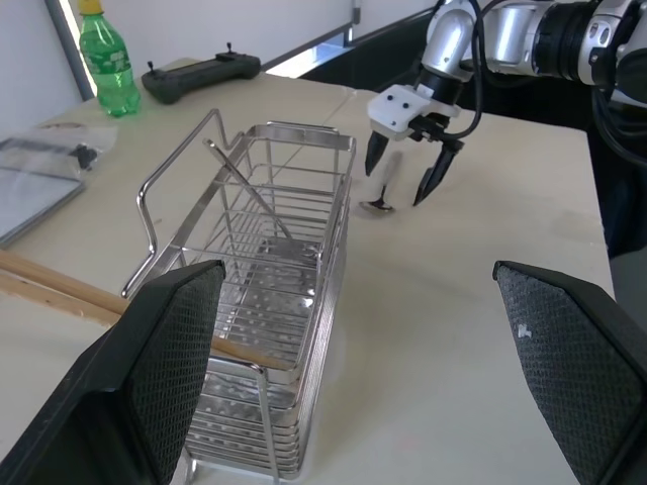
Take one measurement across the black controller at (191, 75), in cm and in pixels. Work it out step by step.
True size ~ 21.5 cm
Opposite edges: (144, 86), (259, 60)
Apparent size = sqrt((259 - 144)**2 + (86 - 60)**2) = 118 px
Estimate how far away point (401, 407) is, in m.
0.281
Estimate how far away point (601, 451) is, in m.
0.065
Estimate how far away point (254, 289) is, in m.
0.344
